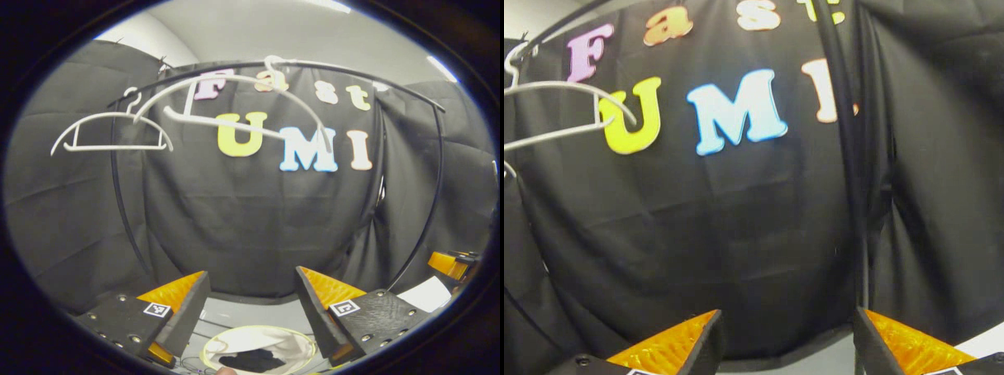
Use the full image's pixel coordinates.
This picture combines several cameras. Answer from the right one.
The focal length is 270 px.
distance from camera to the surface at (x=646, y=174): 95.9 cm.
est. distance the surface at (x=646, y=174) to the surface at (x=746, y=123): 43.6 cm.
depth at the surface at (x=632, y=185): 96.2 cm.
the surface at (x=819, y=175)–the surface at (x=815, y=365) distance: 92.5 cm.
the surface at (x=819, y=175) distance from lens: 93.6 cm.
the surface at (x=733, y=166) / the surface at (x=785, y=199) distance: 23.0 cm.
